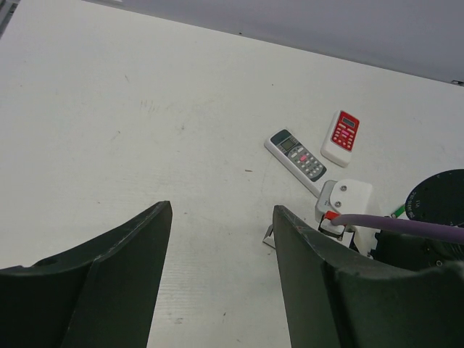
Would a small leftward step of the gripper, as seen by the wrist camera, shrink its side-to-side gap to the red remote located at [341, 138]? No
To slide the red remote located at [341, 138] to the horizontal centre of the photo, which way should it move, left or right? Left
